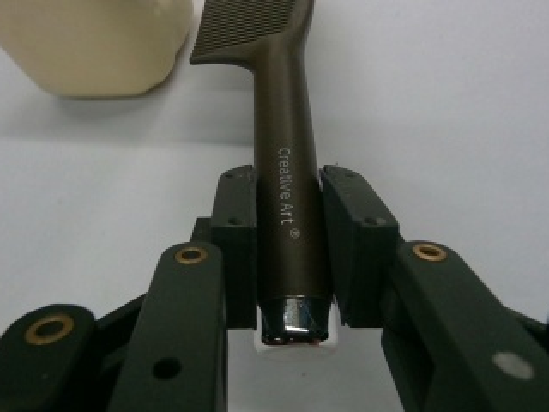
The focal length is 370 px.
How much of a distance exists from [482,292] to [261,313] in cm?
4.5

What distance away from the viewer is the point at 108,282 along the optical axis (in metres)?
0.149

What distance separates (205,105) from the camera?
0.191m

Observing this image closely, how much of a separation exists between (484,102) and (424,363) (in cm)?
13.6

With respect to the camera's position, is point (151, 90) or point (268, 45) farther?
point (151, 90)

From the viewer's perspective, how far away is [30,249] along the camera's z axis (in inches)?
6.42

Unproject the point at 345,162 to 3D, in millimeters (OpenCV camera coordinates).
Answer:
(30, -19, 160)

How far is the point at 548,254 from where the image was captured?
127 millimetres

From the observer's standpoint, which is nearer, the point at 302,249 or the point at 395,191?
the point at 302,249

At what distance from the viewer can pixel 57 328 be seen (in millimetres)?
59

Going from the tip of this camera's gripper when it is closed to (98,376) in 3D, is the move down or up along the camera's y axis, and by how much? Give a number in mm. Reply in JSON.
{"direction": "down", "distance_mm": 22}

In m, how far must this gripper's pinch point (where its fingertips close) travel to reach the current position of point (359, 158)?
0.062

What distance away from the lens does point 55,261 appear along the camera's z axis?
6.21 inches

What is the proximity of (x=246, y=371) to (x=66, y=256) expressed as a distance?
94 millimetres

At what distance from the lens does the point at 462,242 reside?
0.135 meters

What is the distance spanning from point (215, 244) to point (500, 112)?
14.3cm

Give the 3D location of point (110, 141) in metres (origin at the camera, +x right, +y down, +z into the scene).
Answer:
(-0.085, -0.033, 0.190)

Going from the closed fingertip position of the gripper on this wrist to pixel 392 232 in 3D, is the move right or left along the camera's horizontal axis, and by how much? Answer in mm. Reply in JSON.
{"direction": "right", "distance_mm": 19}

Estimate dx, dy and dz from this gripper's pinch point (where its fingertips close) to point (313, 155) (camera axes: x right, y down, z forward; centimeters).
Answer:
(0.6, -2.1, -0.2)

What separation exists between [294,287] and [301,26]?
0.113 m

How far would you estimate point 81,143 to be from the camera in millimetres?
192

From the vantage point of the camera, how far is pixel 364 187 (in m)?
0.093

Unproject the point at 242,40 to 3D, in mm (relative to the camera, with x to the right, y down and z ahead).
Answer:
(-13, -68, 152)

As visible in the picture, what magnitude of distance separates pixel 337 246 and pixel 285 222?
0.014 m

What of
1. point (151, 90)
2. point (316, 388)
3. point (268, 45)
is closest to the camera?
point (316, 388)

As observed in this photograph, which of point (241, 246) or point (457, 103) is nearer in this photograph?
point (241, 246)

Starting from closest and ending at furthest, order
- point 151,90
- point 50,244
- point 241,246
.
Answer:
point 241,246, point 50,244, point 151,90
